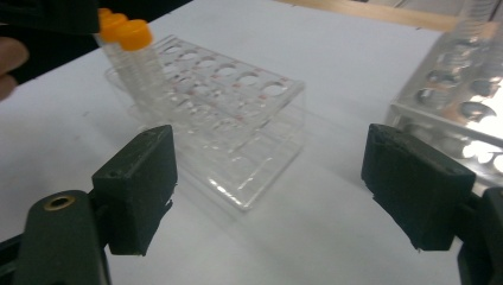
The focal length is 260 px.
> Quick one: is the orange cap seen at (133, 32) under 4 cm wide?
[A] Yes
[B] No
A
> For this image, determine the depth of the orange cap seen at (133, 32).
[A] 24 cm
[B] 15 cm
B
